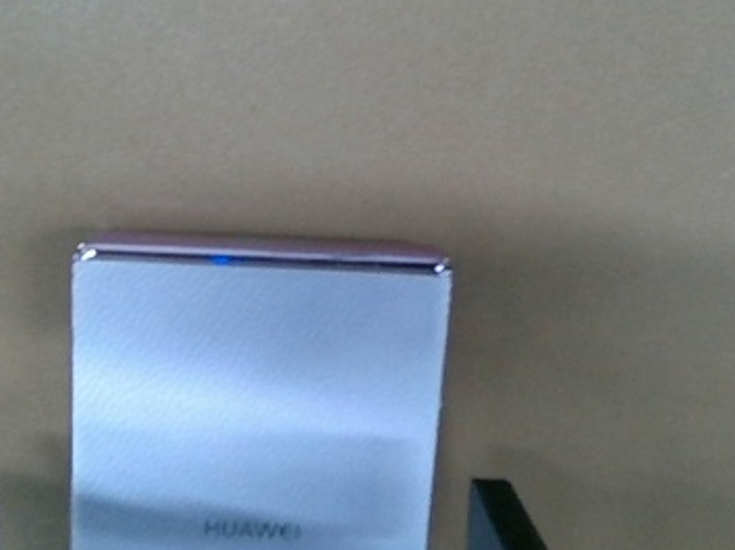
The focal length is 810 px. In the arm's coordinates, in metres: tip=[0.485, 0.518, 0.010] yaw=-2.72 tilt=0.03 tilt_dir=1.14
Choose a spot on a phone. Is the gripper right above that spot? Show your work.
Phone: pixel (252, 436)
Where the gripper would land: (240, 498)
Gap right in the image ≈ 0.003 m
Gap up in the image ≈ 0.016 m
Image right, in the arm's axes = (cos(yaw), sin(yaw)) = (cos(-2.72), sin(-2.72)) = (-0.912, -0.409)
Image up, in the arm's axes = (-sin(yaw), cos(yaw)) = (0.409, -0.912)
Move = gap right * image right + gap up * image up = 0.003 * (-0.912, -0.409) + 0.016 * (0.409, -0.912) = (0.004, -0.016) m
Target = tip + move = (0.485, 0.518) + (0.004, -0.016) = (0.489, 0.502) m
Distance to move = sqrt(0.004^2 + (-0.016)^2) = 0.016 m
Lined up (within 0.02 m)? 0.016 < 0.02, so yes
